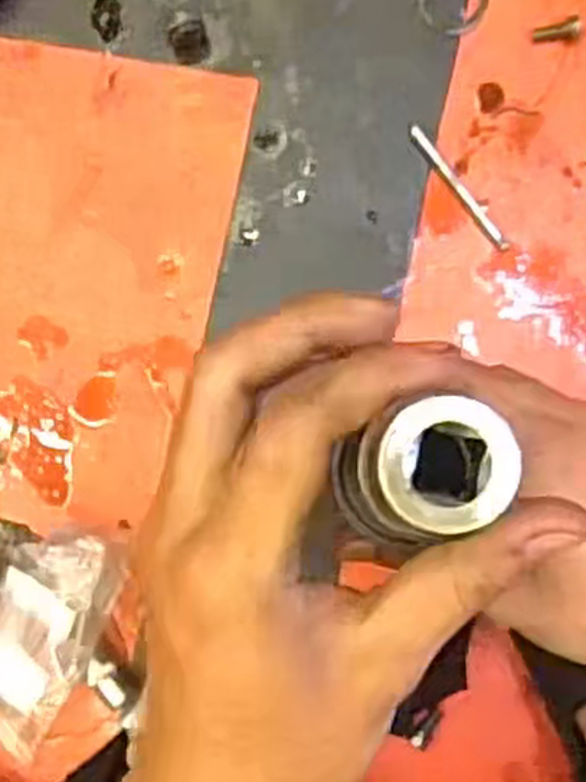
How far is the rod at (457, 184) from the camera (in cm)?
52.0
